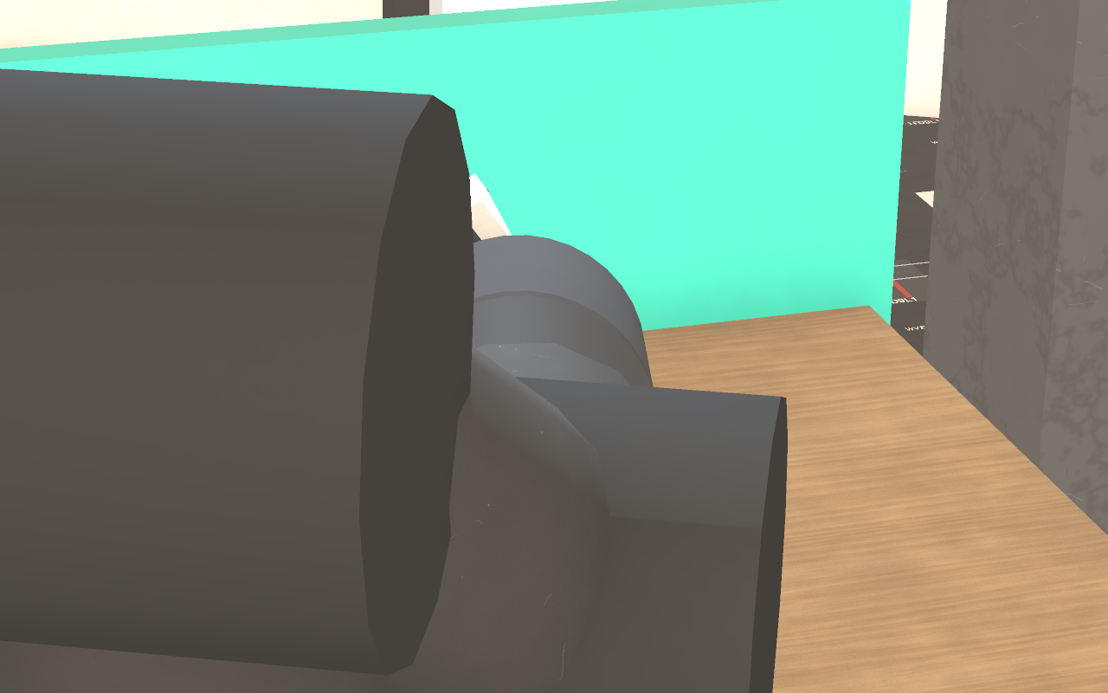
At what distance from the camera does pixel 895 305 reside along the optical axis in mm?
3515

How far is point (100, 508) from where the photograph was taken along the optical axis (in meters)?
0.421

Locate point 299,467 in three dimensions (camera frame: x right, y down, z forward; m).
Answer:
(-0.038, 0.018, 0.414)

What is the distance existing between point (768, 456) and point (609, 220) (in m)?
0.763

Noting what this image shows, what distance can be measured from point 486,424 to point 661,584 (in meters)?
0.060

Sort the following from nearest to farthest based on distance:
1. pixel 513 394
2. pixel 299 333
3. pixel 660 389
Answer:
pixel 299 333 → pixel 513 394 → pixel 660 389

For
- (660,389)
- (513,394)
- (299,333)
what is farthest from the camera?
(660,389)

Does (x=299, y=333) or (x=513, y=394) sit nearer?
(x=299, y=333)

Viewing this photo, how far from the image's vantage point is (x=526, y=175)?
1.293m

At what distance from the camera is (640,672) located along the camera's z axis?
545 millimetres

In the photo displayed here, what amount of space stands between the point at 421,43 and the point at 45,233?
0.839 m

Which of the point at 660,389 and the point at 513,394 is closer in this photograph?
the point at 513,394

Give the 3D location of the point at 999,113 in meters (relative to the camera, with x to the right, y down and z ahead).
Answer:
(0.393, -0.206, 2.470)

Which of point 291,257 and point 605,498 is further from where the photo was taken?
point 605,498

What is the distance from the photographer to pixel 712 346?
132.7 centimetres

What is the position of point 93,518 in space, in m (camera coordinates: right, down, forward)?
(-0.070, 0.026, 0.423)

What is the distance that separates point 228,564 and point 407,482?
3.8cm

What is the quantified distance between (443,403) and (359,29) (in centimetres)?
78.7

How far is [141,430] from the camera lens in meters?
0.417

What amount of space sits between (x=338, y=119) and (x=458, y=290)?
5.7cm

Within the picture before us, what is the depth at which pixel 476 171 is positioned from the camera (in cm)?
128.5

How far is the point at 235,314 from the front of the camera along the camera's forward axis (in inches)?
16.34

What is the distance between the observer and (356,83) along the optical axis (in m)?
1.251
